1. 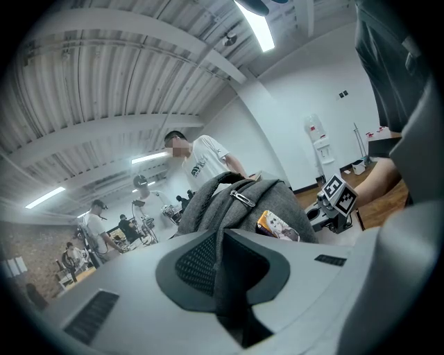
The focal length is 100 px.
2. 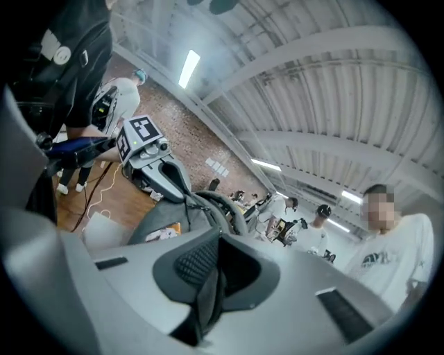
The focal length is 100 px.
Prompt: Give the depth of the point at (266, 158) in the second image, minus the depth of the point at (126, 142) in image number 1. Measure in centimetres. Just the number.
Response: 185

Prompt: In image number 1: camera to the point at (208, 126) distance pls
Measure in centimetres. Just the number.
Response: 293

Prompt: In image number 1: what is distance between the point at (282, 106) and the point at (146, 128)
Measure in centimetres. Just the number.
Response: 280

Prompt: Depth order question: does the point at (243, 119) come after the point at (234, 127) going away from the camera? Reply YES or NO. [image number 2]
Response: NO

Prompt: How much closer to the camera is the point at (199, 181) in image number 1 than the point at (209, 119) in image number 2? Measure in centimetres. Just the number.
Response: 224

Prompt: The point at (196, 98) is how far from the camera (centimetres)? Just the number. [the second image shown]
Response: 251

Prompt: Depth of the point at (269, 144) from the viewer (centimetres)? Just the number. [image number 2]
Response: 299

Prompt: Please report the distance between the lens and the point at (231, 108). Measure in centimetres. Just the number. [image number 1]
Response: 244

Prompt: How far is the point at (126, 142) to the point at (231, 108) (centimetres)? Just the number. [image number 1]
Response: 280

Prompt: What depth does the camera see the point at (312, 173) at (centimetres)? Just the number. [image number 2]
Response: 264

